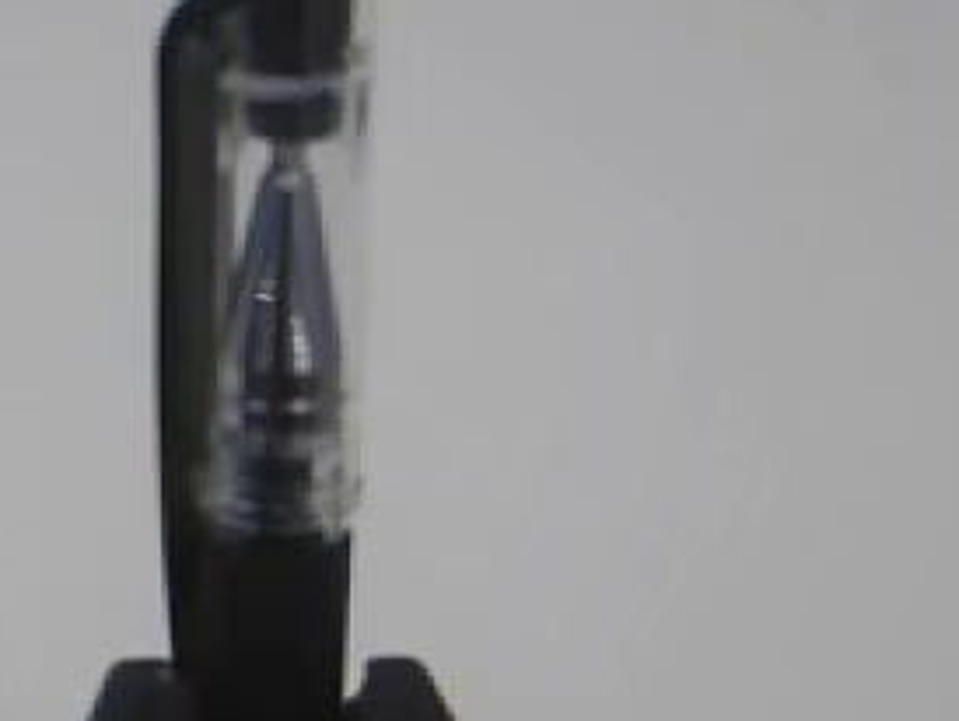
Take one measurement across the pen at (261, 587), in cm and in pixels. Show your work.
Real span ≈ 1.1 cm
Edges: (169, 585), (347, 589)
Apparent span = √((347 - 169)² + (589 - 585)²) = 178 px
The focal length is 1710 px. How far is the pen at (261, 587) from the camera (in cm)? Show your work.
Distance = focal length · real span / apparent span = 1710 · 1.1 / 178 = 10.6 cm
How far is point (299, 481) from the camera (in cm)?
10.5
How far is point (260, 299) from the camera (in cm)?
10.1
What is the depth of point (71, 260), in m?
0.540
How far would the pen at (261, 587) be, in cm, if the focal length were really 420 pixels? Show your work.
Distance = focal length · real span / apparent span = 420 · 1.1 / 178 = 2.6 cm
